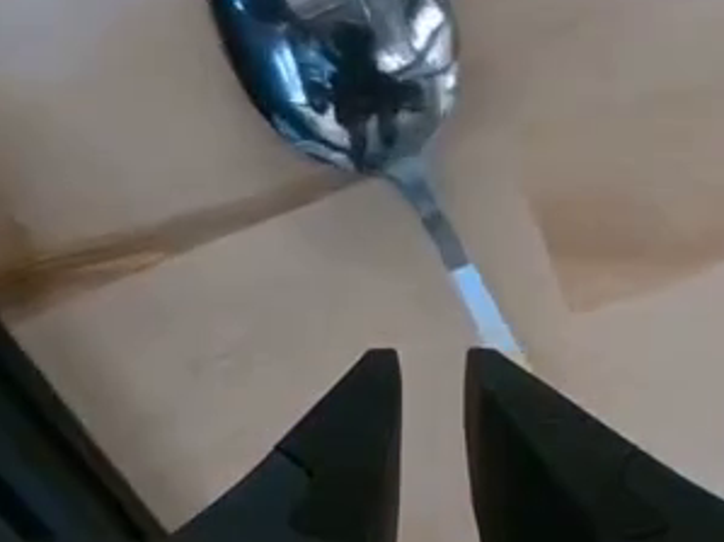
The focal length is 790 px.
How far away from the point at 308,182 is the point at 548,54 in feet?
0.162

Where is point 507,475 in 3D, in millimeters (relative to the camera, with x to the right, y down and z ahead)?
(16, 22, 85)

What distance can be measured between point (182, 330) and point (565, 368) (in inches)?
3.30

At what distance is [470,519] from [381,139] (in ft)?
0.365

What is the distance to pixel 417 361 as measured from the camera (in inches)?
6.77

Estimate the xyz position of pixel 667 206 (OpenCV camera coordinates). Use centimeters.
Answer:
(6.0, -1.3, 15.4)

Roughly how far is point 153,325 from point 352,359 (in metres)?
0.043

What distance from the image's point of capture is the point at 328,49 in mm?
122

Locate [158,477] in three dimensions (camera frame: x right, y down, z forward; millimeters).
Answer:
(-48, 49, 187)

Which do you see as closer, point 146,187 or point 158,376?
point 146,187

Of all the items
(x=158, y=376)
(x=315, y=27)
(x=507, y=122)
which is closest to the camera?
(x=315, y=27)

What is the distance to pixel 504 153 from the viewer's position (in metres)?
0.147

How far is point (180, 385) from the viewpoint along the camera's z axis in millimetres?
173

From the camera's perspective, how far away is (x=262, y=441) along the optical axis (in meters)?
0.183

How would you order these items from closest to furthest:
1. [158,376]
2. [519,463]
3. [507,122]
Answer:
[519,463] < [507,122] < [158,376]

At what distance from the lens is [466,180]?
5.88 inches

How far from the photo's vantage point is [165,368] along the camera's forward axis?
6.72 inches

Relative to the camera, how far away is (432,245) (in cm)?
15.7

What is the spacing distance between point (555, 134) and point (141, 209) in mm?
80

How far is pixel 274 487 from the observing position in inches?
2.63

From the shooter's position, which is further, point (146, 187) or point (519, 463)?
point (146, 187)

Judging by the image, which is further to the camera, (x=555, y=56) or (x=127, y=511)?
(x=127, y=511)

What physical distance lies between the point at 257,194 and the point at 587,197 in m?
0.064
